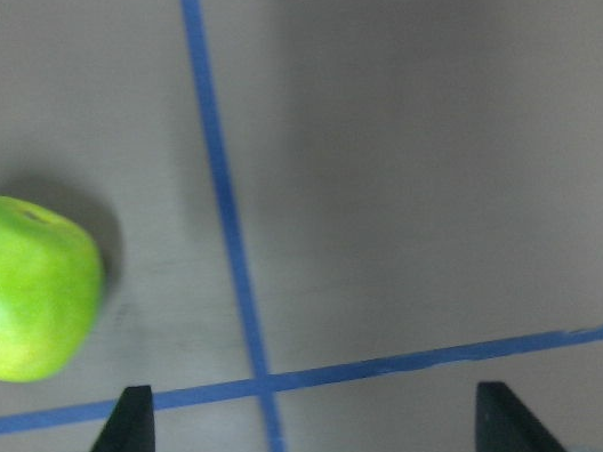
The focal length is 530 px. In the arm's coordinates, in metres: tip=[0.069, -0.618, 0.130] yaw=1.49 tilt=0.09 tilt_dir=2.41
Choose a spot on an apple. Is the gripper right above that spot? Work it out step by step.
Apple: pixel (5, 279)
Where the gripper would land: (281, 299)
Offset right in the image ≈ -0.118 m
Offset up in the image ≈ 0.028 m
Image right, in the arm's axes = (cos(yaw), sin(yaw)) = (cos(1.49), sin(1.49)) = (0.081, 0.997)
Image up, in the arm's axes = (-sin(yaw), cos(yaw)) = (-0.997, 0.081)
Move = offset right * image right + offset up * image up = -0.118 * (0.081, 0.997) + 0.028 * (-0.997, 0.081) = (-0.037, -0.115) m
Target = tip + move = (0.069, -0.618) + (-0.037, -0.115) = (0.032, -0.733) m
Distance to move = sqrt((-0.037)^2 + (-0.115)^2) = 0.121 m
Lined up (within 0.02 m)? 0.121 >= 0.02, so no
